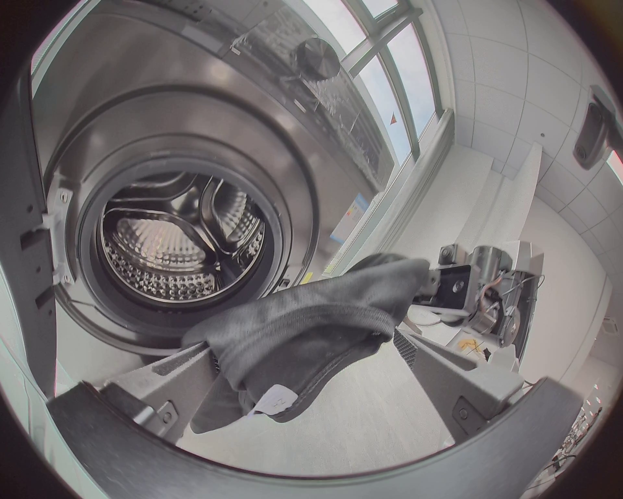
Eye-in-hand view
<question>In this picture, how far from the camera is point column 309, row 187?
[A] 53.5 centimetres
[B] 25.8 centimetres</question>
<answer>[B] 25.8 centimetres</answer>
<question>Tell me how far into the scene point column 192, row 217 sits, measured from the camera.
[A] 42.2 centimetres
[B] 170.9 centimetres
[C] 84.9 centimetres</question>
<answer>[A] 42.2 centimetres</answer>
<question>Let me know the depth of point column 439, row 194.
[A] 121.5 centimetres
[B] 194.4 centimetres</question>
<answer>[B] 194.4 centimetres</answer>
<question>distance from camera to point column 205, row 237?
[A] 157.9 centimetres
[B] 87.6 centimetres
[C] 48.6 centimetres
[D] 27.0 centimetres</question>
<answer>[C] 48.6 centimetres</answer>
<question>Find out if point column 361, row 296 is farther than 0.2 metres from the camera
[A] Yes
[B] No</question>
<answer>[B] No</answer>
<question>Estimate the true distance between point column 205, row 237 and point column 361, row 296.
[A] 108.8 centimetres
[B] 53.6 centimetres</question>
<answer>[B] 53.6 centimetres</answer>
